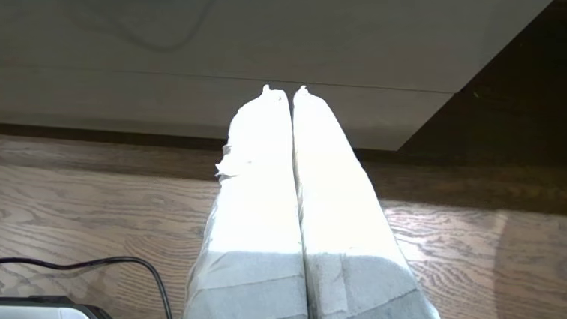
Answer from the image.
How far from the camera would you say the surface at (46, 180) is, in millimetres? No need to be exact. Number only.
866
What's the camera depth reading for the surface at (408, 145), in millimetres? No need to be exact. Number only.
911
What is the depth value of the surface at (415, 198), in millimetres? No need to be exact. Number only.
889
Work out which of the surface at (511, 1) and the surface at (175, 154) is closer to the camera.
surface at (511, 1)
